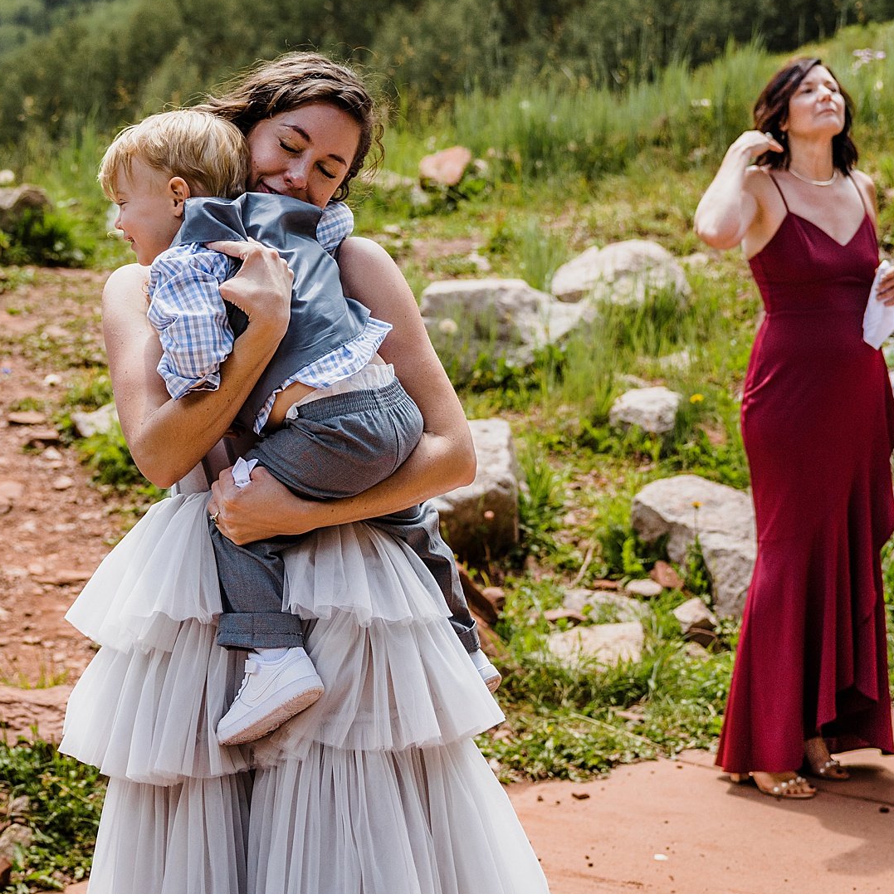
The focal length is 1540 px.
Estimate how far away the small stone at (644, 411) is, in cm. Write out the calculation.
Edge pixels: (609, 411), (677, 411)
Actual size ≈ 34.5 cm
Size in the image = 677 − 609 = 68 px
Depth = focal length × actual size ÷ size in the image = 1540 × 34.5 ÷ 68 = 781.3 cm
